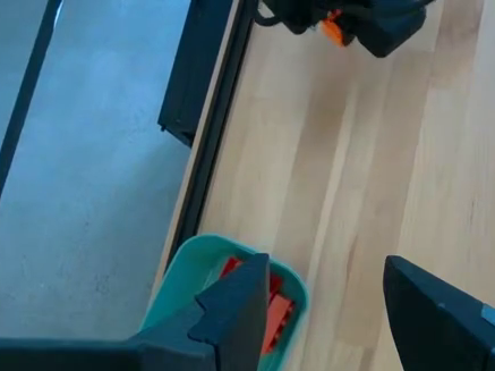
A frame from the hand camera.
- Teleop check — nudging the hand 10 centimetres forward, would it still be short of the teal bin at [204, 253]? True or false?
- True.
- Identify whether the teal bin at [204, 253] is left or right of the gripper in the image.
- The answer is left.
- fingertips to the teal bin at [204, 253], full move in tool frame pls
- You'd move 11.1 centimetres to the left, 13.1 centimetres down and 26.8 centimetres forward.
